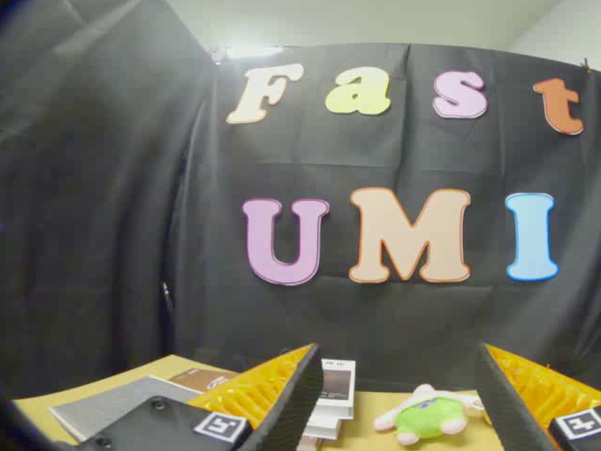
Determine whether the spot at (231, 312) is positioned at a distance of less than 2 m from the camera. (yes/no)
yes

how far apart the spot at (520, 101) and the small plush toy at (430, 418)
approximately 1.185 m

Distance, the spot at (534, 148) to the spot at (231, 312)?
approximately 1.264 m

